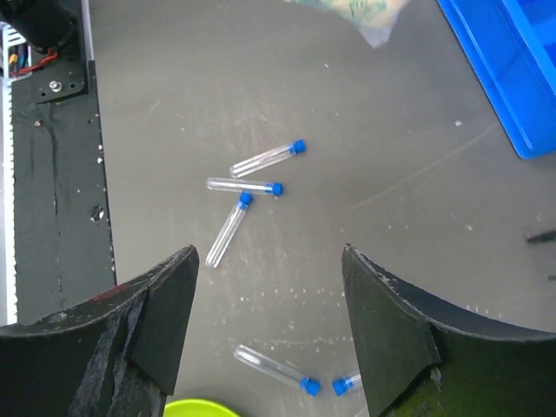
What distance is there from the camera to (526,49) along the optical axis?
0.289 m

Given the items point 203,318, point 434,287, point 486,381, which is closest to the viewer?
point 486,381

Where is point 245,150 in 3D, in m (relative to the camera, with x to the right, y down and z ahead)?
(-0.037, -0.069, 0.386)

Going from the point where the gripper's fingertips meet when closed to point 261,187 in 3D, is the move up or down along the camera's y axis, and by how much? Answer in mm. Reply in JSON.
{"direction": "up", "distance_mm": 46}

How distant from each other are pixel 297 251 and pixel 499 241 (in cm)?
19.8

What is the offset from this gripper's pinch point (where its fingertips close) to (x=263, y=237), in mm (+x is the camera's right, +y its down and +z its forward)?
(-11, 8, 212)

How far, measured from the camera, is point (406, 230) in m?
0.344

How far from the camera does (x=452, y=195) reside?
13.62 inches

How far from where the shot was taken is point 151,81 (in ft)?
1.391

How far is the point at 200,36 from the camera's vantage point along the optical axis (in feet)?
1.410

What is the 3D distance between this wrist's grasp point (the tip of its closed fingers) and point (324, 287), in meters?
0.207

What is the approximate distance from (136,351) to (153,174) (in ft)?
1.112

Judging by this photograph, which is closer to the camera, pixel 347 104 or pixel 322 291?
pixel 322 291

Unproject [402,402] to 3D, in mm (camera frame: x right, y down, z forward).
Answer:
(31, 47, 83)

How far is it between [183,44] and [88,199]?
226 millimetres

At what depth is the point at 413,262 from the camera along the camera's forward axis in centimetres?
33.6

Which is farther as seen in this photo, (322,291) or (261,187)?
(261,187)

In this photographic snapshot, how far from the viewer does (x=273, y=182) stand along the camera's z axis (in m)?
0.373

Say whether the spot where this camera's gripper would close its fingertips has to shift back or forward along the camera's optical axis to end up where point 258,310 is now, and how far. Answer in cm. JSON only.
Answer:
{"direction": "forward", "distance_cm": 19.6}

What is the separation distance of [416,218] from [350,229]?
0.068 meters

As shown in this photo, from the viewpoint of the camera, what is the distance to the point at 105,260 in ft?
1.237

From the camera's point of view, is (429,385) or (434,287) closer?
(429,385)

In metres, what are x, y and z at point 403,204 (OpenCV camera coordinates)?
(0.129, -0.007, 0.350)

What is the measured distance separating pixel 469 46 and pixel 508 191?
163mm

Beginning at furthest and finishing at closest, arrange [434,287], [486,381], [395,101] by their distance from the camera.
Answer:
[395,101] → [434,287] → [486,381]

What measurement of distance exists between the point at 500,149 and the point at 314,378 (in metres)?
0.299

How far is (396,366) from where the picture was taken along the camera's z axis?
0.282 ft
